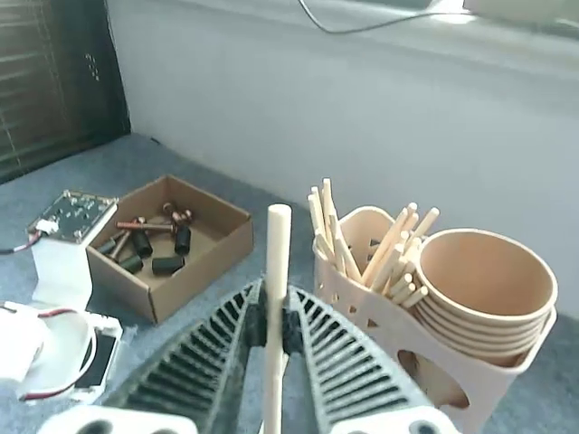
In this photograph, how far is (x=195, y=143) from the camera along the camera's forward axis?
688 millimetres

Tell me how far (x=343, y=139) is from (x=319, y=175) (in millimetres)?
69

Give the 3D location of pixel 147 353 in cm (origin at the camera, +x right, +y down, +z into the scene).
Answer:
(-14.4, 13.0, 38.9)

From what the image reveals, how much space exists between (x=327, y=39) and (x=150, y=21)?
1.021ft

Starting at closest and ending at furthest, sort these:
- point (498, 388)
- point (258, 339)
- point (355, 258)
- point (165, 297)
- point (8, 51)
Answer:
point (258, 339) < point (498, 388) < point (355, 258) < point (165, 297) < point (8, 51)

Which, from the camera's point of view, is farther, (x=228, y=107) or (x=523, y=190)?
(x=228, y=107)

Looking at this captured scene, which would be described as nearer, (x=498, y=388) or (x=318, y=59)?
(x=498, y=388)

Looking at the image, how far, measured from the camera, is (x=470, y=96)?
1.307 feet

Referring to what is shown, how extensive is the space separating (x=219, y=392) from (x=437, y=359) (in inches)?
7.31

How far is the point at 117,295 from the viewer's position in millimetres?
438

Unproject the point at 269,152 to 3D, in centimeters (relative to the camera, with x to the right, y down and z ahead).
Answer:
(-4.5, -9.5, 59.6)

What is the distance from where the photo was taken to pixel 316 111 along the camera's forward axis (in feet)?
1.689

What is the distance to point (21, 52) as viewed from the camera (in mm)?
585

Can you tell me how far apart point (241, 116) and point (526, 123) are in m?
0.373

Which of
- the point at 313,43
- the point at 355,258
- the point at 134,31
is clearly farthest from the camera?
the point at 134,31

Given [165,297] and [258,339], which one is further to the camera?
[165,297]

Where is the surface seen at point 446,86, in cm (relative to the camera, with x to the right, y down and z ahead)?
(14.6, -13.1, 40.8)

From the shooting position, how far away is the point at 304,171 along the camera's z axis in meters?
0.573

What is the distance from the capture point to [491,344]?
0.211 m

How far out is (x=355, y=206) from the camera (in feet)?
1.796

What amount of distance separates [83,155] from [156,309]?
0.416 metres

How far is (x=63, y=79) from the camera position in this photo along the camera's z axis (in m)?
0.649

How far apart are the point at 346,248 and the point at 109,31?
631 mm
